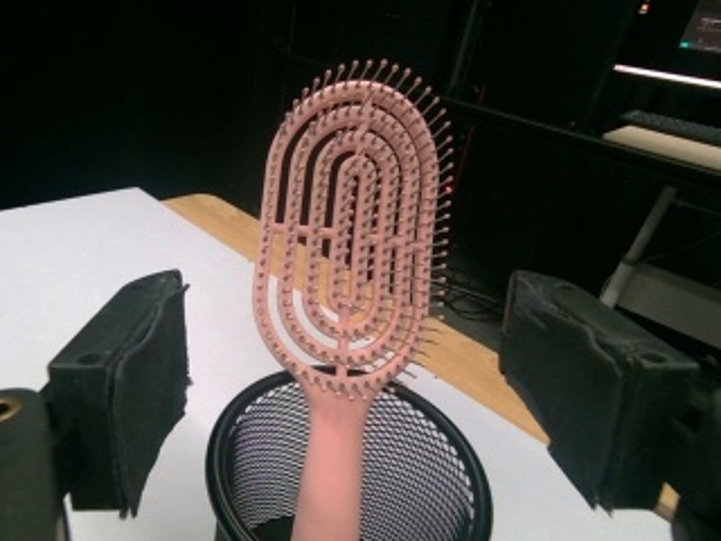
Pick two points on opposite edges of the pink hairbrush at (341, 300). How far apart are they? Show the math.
Actual size ≈ 7.0 cm
Edge pixels: (255, 291), (427, 310)
Size in the image = sqrt((427 - 255)^2 + (310 - 291)^2) = 173 px
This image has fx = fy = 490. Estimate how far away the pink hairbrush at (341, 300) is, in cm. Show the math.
Distance from the camera = focal length * actual size / size in the image = 490 * 7.0 / 173 = 19.8 cm
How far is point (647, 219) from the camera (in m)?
1.27
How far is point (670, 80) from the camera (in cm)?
119.9
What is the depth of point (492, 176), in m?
1.69
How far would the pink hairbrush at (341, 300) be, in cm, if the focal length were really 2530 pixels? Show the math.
Distance from the camera = focal length * actual size / size in the image = 2530 * 7.0 / 173 = 102.4 cm
